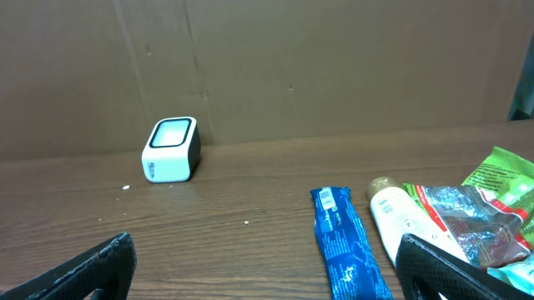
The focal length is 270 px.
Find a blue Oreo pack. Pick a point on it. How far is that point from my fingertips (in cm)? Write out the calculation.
Where the fingertips would meet: pixel (263, 248), depth ~ 9.5 cm
Blue Oreo pack: pixel (353, 272), depth ~ 25.5 cm
Ahead = object depth - fingertip depth = 25.5 - 9.5 = 16.0 cm
Right of the fingertips ~ 8.4 cm
Down from the fingertips ~ 8.2 cm
Straight-line distance = sqrt(ahead**2 + right**2 + down**2) = sqrt(16.0**2 + 8.4**2 + 8.2**2) = 19.8 cm
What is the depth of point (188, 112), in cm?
63.0
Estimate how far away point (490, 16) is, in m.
0.502
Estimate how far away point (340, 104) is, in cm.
59.5
